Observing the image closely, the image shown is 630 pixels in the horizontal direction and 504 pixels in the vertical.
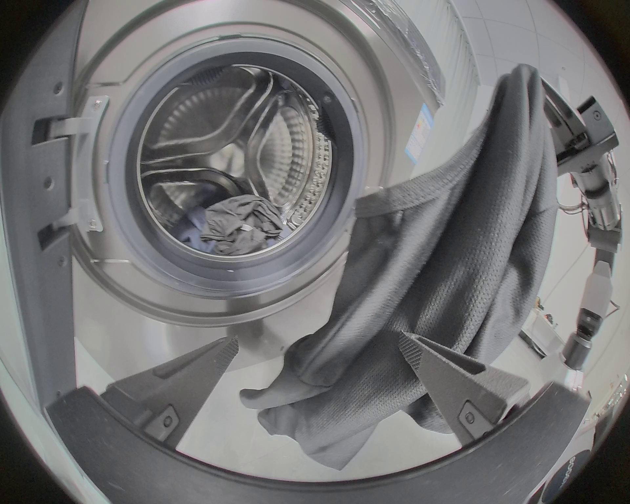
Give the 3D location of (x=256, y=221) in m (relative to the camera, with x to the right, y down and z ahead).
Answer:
(-0.140, -0.072, 0.391)

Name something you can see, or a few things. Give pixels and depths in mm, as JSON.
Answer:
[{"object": "drum", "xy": [196, 125], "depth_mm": 286}]

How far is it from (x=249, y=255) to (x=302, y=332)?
0.840 ft

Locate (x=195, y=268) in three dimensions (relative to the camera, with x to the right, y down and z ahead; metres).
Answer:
(-0.172, 0.023, 0.214)

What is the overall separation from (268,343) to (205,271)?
244 millimetres

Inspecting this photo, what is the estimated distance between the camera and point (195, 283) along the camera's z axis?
19.7 cm

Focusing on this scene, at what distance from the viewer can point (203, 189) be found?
379 mm

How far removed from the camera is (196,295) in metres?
0.20

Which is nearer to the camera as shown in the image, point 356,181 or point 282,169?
point 356,181

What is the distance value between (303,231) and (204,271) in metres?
0.19

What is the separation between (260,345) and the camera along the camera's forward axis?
1.159 ft

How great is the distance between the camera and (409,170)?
307 mm

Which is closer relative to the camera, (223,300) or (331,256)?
(223,300)

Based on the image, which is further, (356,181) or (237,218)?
(237,218)

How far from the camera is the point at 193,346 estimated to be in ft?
0.77

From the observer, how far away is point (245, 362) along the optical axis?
1.203 ft

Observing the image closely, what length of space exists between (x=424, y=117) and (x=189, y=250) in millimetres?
487

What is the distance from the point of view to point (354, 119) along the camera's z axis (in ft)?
0.62
